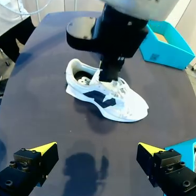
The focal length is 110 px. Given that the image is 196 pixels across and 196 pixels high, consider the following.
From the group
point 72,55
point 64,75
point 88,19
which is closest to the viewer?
point 88,19

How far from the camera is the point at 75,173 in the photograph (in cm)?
27.1

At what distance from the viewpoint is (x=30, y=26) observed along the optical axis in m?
0.79

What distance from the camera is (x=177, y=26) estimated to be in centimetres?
132.1

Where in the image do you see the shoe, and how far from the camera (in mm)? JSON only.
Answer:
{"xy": [107, 93], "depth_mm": 293}

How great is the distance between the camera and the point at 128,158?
307mm

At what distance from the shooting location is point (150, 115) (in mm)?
379

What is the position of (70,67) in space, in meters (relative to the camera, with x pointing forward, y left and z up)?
(0.296, 0.077, 0.087)

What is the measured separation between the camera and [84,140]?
0.32 m

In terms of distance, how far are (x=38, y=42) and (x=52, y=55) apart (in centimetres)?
16.5

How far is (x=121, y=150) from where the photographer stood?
12.48 inches

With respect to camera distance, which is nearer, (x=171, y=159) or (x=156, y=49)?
(x=171, y=159)

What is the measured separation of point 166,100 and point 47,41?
655 mm

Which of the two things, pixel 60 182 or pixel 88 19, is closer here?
pixel 88 19

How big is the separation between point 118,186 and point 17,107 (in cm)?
44.6

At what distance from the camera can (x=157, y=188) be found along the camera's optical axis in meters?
0.26

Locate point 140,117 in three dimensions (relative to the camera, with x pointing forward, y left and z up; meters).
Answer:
(0.340, -0.140, -0.062)

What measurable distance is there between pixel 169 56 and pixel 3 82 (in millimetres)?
1375
